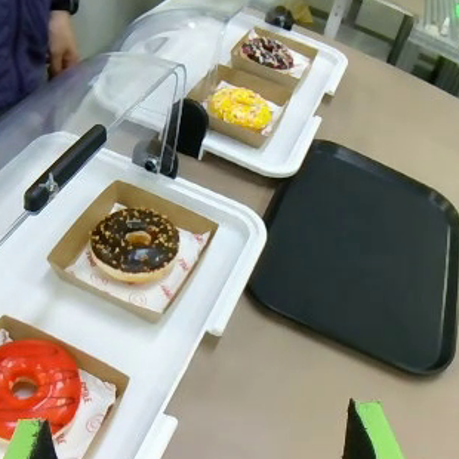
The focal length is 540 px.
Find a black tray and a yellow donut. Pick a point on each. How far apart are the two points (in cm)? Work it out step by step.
Black tray: at (359, 262), depth ≈ 62.4 cm
Yellow donut: at (237, 105), depth ≈ 73.8 cm
Offset across the image ≈ 26.0 cm
Depth offset = 73.8 - 62.4 = 11.4 cm
Distance = √(offset across the image² + depth offset²) = √(26.0² + 11.4²) = 28.4 cm
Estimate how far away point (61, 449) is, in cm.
41.6
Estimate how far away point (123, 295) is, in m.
0.529
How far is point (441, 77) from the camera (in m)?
1.979
